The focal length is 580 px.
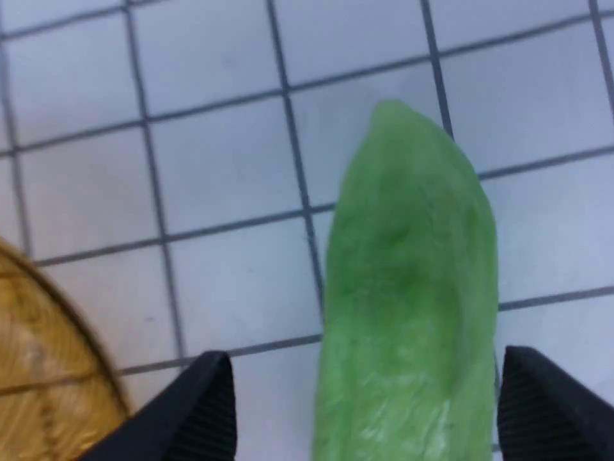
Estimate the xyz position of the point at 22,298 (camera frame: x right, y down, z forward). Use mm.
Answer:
(-91, 22, 193)

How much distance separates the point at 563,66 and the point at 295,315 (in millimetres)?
113

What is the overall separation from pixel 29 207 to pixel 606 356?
0.192 metres

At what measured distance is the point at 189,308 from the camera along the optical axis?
192 millimetres

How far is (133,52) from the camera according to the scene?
0.202 m

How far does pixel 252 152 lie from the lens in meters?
0.191

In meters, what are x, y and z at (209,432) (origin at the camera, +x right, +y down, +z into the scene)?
(-0.017, 0.035, 0.100)

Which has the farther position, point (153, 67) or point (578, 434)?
point (153, 67)

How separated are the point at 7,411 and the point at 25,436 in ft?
0.034

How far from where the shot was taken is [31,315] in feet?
0.635

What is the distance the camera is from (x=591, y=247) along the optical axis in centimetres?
16.9

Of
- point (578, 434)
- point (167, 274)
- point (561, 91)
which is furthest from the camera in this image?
point (167, 274)

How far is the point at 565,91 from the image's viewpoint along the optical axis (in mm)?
174

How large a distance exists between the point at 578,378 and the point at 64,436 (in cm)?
16.2

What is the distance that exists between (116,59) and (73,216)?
5.5 centimetres

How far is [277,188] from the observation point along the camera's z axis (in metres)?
0.189

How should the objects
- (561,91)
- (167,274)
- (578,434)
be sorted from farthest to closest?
(167,274) > (561,91) > (578,434)

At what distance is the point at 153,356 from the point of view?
0.193 m

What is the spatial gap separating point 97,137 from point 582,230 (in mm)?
159

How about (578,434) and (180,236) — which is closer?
(578,434)

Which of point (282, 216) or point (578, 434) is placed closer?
point (578, 434)

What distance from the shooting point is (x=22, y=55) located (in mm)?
209

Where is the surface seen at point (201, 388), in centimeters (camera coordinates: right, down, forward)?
(-1.8, 2.6, 9.8)
